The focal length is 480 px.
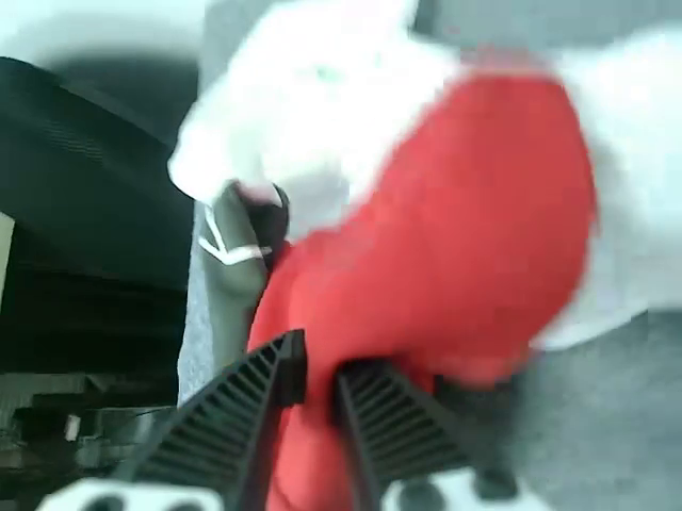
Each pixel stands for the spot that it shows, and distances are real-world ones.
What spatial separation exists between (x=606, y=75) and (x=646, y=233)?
0.201 ft

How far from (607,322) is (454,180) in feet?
0.323

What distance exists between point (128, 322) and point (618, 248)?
3.286 ft

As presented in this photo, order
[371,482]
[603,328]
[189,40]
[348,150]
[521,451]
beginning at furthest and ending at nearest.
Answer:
[189,40] > [348,150] > [521,451] > [603,328] > [371,482]

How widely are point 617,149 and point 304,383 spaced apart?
130mm

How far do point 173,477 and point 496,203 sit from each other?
89 millimetres

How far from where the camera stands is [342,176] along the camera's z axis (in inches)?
10.14

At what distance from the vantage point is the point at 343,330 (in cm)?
11.8

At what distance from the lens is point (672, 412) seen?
0.165 metres

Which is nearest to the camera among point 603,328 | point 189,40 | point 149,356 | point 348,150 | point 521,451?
point 603,328

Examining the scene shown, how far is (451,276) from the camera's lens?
116 millimetres

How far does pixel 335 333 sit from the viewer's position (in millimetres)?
118

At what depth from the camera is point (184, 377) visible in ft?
1.212

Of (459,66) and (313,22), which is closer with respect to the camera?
(459,66)

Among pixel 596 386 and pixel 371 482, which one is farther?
pixel 596 386

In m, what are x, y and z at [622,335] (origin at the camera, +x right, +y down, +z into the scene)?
(0.104, 0.029, 0.177)

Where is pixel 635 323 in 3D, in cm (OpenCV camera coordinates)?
(10.7, 2.4, 17.5)

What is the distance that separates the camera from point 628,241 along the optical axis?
162 millimetres

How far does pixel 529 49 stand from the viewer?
8.40 inches

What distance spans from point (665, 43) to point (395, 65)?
0.117m

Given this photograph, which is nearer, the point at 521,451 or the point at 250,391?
the point at 250,391

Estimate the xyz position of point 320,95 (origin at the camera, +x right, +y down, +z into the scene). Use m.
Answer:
(-0.011, -0.088, 0.262)

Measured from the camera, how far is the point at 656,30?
0.583 ft
